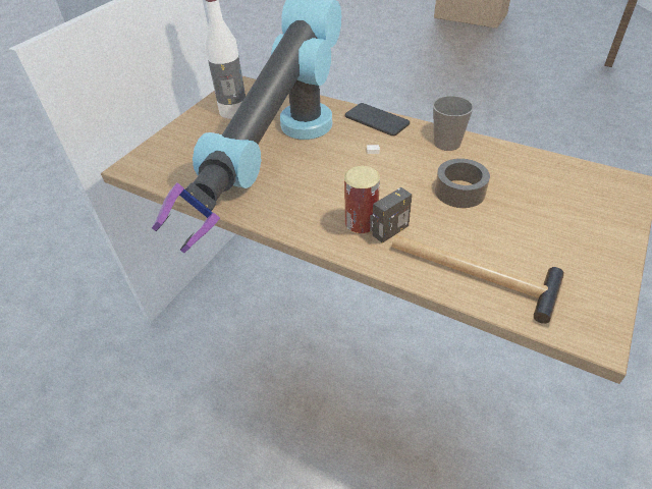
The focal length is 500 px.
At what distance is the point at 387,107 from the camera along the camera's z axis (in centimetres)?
252.0

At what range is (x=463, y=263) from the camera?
891 millimetres

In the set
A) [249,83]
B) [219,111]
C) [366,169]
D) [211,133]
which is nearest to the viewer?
[366,169]

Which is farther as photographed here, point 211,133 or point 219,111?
point 219,111

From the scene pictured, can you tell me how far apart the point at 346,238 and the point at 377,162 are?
10.12 inches

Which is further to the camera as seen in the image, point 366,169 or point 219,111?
point 219,111

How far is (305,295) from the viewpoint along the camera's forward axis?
1695 mm

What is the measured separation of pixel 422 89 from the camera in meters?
2.63

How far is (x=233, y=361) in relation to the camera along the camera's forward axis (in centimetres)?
152.9

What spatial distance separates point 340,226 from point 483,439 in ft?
2.46

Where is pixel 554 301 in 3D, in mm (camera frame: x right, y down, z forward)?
(378, 93, 827)

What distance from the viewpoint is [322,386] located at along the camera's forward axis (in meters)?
1.46

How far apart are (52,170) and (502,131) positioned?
2068 millimetres

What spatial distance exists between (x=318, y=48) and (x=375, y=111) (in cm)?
26.3

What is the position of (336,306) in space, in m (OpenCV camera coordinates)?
(0.035, 0.204, 1.659)

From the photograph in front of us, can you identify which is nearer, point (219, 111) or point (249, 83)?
point (219, 111)

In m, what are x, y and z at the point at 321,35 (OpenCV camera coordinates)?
(-0.010, -0.463, 1.108)

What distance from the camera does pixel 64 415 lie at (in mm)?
1428

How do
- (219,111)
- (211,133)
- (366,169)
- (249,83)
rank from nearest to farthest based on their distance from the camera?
(366,169) < (211,133) < (219,111) < (249,83)

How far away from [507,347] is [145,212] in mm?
1154

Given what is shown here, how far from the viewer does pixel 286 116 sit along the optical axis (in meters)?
1.24

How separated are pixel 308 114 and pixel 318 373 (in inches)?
29.56

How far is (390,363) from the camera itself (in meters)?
1.50
